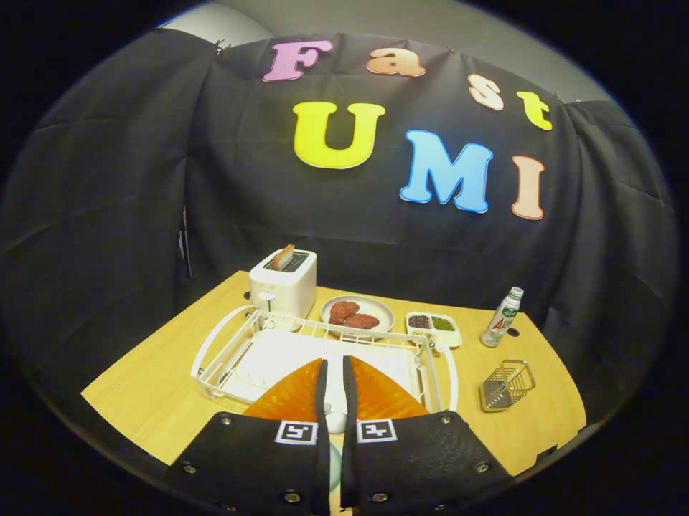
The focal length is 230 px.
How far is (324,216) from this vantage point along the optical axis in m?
0.835

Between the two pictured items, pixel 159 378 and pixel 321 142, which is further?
pixel 321 142

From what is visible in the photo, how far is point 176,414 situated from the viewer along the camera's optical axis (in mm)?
223

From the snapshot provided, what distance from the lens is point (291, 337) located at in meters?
0.504

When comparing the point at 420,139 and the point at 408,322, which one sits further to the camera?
the point at 420,139

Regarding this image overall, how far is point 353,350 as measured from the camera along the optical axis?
0.493 m

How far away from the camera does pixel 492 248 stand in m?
0.827

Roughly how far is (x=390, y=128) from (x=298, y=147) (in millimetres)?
342

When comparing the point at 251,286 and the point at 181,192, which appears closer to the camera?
the point at 251,286

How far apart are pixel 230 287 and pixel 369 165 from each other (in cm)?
68.8

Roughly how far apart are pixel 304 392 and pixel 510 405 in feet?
1.574

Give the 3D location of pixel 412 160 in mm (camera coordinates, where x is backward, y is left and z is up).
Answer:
(-757, -244, 403)

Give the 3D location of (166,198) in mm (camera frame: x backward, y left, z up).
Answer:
(-736, 731, 295)

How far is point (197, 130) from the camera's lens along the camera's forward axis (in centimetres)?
73.8

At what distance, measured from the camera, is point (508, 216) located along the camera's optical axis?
78.1cm

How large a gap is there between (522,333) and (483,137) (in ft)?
2.784

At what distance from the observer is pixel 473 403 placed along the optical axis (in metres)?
0.331

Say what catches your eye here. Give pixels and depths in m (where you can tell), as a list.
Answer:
- divided dish (433, 327): 0.618 m
- wire basket (506, 385)
- wooden worktop (160, 387): 0.270 m
- spoon (336, 421)
- toaster (283, 283): 0.481 m
- bottle (502, 317): 0.496 m
